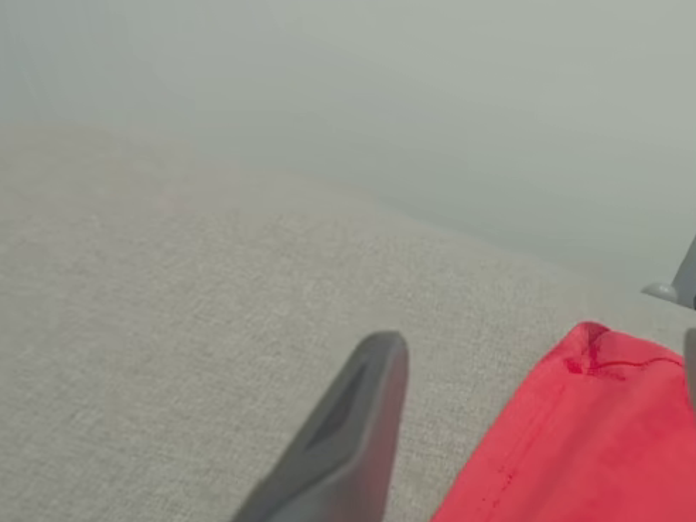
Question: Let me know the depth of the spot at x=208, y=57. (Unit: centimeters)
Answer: 74.6 cm.

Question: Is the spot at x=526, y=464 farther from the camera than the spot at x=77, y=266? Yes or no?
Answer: No.

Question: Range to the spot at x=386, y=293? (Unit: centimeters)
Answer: 35.4 cm.

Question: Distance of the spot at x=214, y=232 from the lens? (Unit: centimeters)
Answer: 38.4 cm.

